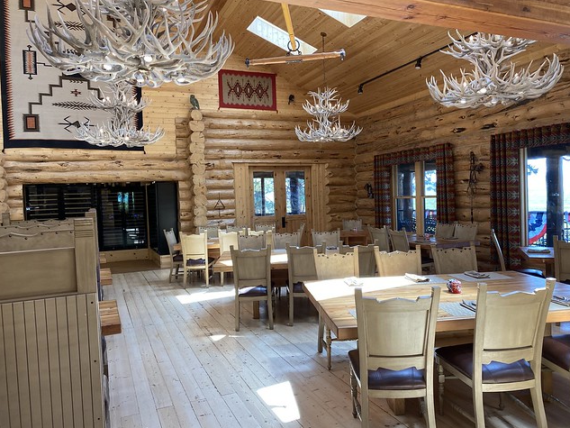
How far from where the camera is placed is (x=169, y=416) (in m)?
3.06

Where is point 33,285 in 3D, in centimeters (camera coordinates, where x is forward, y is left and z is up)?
(198, 124, -35)

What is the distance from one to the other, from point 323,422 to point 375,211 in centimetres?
800

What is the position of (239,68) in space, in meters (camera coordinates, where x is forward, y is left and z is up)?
(10.27, 1.15, 3.72)

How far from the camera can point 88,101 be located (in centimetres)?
886

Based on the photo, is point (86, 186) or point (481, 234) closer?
point (481, 234)

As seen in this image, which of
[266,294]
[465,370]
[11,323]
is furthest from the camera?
[266,294]

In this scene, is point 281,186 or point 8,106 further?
point 281,186

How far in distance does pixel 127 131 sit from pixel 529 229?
700cm

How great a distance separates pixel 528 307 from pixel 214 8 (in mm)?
8363

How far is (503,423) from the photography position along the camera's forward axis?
281 centimetres

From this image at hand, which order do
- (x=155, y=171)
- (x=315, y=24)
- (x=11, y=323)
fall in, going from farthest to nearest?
(x=155, y=171)
(x=315, y=24)
(x=11, y=323)

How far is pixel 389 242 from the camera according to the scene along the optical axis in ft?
25.4

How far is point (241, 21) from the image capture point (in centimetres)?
871

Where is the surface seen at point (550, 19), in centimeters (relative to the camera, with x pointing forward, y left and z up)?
(305, -201, 147)

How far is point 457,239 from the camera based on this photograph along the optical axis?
7.03m

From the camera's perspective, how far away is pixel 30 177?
854 cm

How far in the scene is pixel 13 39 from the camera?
8284mm

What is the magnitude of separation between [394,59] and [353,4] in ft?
18.9

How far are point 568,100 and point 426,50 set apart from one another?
244 centimetres

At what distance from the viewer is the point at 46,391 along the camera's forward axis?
2020mm

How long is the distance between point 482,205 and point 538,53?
2.70 m

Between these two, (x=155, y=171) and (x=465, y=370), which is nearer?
(x=465, y=370)
